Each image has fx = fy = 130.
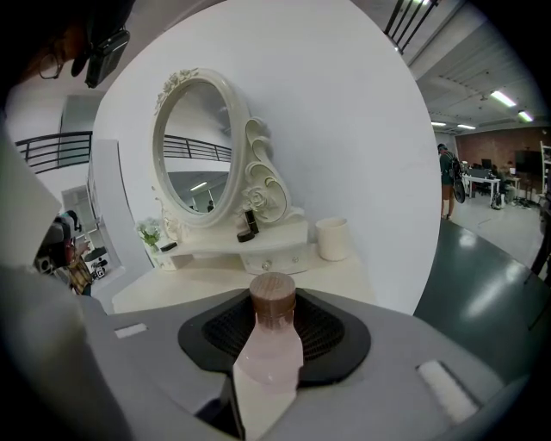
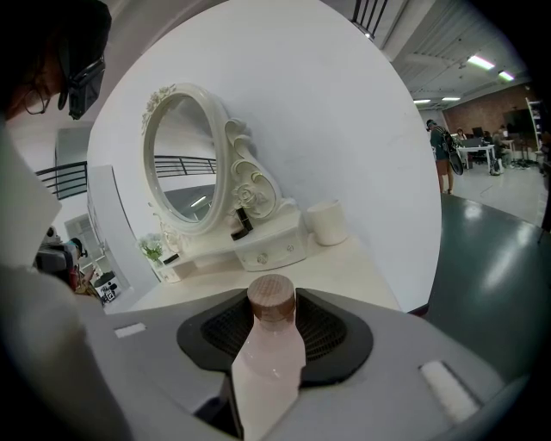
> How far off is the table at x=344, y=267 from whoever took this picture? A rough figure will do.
9 inches
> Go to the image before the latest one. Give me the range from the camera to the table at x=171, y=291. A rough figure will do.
13 inches
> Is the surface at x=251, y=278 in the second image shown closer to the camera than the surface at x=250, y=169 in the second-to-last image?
Yep
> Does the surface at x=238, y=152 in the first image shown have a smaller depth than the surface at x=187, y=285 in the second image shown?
Yep
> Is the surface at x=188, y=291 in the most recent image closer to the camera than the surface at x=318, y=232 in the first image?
Nope
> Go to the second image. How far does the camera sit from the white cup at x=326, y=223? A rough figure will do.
11 inches
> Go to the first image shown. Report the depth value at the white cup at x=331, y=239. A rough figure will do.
12 inches
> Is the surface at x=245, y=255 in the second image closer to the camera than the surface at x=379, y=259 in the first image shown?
Yep
